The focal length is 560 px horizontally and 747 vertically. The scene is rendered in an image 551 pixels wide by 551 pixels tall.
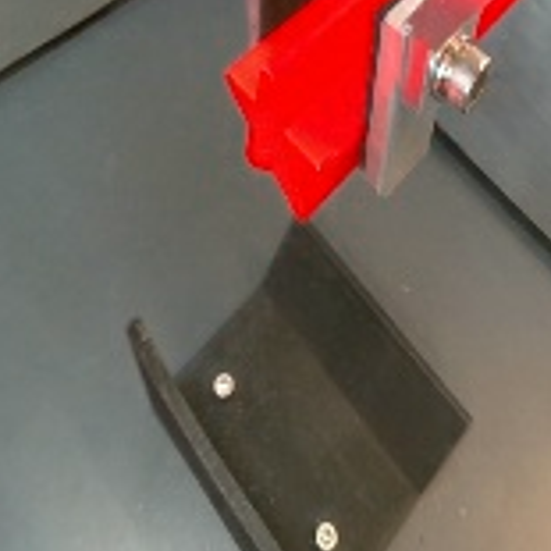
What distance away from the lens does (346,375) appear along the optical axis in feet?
0.97

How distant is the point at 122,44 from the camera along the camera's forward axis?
0.39m

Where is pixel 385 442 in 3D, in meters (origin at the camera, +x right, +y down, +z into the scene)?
(0.056, 0.064, 0.288)

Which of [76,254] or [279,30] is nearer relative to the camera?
[279,30]

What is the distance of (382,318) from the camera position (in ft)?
0.93

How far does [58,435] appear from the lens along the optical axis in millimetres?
293

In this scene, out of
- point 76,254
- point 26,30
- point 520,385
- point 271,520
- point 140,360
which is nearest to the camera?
point 140,360

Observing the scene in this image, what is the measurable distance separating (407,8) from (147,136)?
0.926 feet

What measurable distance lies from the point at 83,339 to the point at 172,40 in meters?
0.18

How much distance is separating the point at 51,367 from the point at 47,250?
56 mm

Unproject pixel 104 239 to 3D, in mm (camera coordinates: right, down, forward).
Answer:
(-101, -16, 336)

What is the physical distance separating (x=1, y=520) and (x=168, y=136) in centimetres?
18.9

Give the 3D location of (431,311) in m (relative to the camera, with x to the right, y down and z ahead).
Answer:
(0.092, 0.015, 0.326)

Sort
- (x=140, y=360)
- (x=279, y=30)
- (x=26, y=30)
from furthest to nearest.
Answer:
(x=26, y=30), (x=140, y=360), (x=279, y=30)

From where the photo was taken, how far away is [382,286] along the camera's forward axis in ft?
1.08

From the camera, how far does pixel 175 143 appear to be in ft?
1.19

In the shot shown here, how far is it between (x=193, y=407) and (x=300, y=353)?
0.197 feet

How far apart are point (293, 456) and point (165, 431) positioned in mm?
67

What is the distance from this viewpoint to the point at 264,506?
27.7 centimetres

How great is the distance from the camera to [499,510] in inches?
11.27

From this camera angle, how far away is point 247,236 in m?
0.34

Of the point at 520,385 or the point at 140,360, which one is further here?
the point at 520,385

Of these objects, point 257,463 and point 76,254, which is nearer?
point 257,463
